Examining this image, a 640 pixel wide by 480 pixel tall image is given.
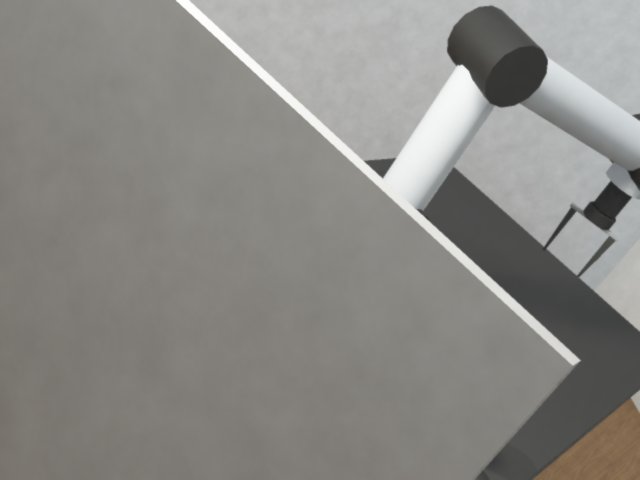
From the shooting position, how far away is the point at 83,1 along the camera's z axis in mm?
1062

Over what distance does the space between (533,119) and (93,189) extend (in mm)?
3762

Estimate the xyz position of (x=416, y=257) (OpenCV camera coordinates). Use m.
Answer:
(0.079, 0.014, 0.909)

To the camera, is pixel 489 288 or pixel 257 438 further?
pixel 257 438

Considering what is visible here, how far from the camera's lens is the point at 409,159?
1740 millimetres

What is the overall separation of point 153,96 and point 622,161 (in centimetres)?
113.8

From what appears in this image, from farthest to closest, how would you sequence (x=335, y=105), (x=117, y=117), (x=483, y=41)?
(x=335, y=105)
(x=483, y=41)
(x=117, y=117)

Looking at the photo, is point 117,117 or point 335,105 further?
point 335,105

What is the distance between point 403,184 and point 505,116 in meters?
2.964

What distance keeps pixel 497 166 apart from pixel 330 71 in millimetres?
880

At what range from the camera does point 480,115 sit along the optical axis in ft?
5.549

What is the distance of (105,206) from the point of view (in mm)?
1074

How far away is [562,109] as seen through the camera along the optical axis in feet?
5.786

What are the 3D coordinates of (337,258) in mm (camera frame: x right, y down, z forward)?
(15, 16, 947)

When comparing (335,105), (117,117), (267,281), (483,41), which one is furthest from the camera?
(335,105)

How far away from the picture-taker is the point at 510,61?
5.303 ft

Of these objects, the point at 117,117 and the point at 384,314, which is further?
the point at 117,117

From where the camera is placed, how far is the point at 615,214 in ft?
6.707

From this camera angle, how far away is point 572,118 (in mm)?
1790

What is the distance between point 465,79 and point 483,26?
0.083 meters

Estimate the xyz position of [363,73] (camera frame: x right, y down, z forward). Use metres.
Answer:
(0.174, -0.665, 4.410)

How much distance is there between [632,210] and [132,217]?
166.59 inches

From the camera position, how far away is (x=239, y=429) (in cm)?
101.8
